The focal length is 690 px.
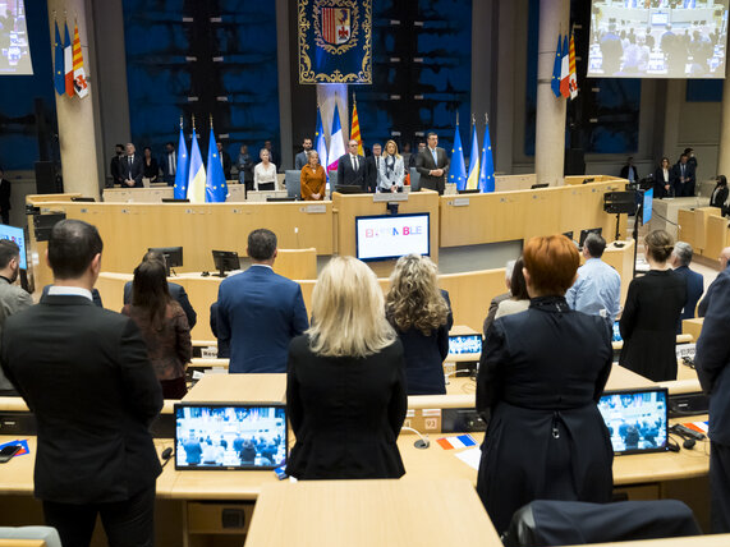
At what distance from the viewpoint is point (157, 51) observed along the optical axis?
14.4 m

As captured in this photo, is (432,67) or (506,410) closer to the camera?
(506,410)

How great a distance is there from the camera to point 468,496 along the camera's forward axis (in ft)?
4.47

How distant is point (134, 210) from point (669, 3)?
11.1 meters

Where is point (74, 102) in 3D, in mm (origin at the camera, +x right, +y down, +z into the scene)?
(-5075, -2984, 11793)

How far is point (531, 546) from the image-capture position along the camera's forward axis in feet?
4.84

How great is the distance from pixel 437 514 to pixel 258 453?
5.55 ft

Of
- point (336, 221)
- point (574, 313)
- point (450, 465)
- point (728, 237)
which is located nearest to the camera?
point (574, 313)

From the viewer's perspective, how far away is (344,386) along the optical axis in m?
2.30

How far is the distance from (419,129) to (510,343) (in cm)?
1462

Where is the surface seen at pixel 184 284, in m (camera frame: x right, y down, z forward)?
(-1.96, 0.12, 7.41)

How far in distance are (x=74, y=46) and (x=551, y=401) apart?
460 inches

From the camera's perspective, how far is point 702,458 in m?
3.02

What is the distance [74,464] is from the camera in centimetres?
217

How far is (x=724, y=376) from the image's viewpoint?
8.75 feet

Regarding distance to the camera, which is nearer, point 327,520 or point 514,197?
point 327,520

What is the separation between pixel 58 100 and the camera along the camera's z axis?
1175cm

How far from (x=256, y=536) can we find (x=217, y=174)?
9.91 metres

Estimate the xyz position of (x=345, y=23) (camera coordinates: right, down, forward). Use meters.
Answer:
(-0.36, -4.65, 12.64)

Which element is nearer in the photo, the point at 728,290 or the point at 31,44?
the point at 728,290

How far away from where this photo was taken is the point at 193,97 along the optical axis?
48.6ft

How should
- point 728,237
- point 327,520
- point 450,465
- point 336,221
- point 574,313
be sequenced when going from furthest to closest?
1. point 728,237
2. point 336,221
3. point 450,465
4. point 574,313
5. point 327,520

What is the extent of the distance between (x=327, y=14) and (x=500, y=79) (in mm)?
5712
